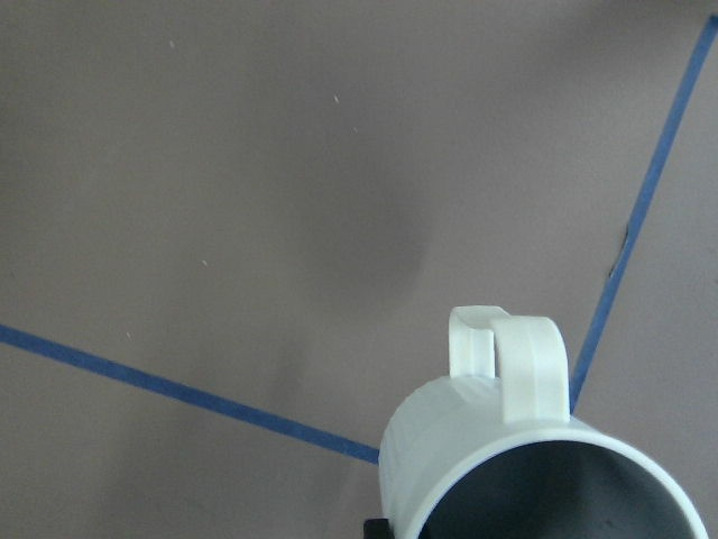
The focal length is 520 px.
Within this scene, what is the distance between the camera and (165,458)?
0.322 metres

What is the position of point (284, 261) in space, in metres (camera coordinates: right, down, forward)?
(-0.046, -0.007, 0.320)

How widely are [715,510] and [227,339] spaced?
14.35 inches

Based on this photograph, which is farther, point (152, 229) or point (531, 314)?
point (531, 314)

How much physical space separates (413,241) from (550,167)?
0.101 metres

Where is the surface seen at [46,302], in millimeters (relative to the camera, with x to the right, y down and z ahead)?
(-183, 18, 305)

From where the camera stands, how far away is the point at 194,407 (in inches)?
12.63

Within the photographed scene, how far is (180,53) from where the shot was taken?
11.84 inches

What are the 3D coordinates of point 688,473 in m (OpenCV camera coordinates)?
(0.232, 0.142, 0.367)

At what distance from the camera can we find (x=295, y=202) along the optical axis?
317 millimetres

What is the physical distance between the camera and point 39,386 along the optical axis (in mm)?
308

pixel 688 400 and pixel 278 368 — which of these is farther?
pixel 688 400

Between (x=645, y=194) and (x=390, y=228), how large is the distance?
17.2 cm

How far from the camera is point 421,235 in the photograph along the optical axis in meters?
0.328

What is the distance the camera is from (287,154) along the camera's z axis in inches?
12.34

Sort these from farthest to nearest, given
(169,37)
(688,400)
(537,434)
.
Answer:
(688,400) > (169,37) > (537,434)

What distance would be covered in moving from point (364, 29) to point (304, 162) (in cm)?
8.6

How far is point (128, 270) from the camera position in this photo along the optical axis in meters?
0.309

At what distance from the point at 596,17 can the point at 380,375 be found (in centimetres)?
26.4

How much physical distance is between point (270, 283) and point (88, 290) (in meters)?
0.106

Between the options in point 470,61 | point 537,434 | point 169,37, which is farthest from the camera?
point 470,61

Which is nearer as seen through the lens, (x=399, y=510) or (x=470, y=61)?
(x=399, y=510)

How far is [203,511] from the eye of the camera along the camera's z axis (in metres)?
0.327
